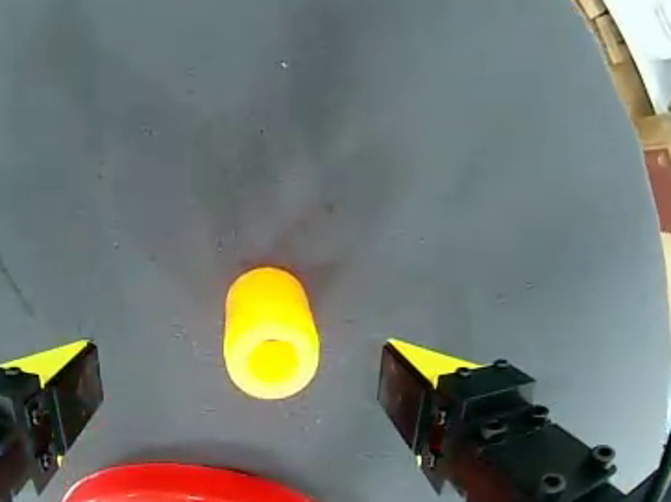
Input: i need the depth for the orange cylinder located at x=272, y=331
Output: 10 centimetres
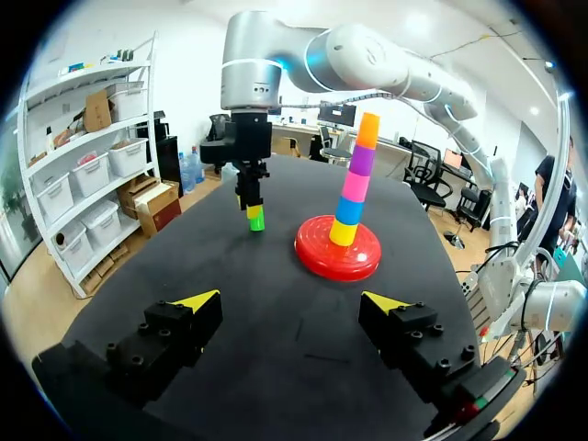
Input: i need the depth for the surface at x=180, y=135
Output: 202 centimetres
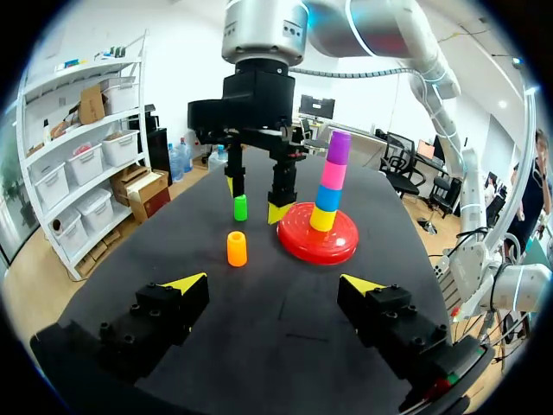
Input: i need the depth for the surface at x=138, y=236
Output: 30 centimetres
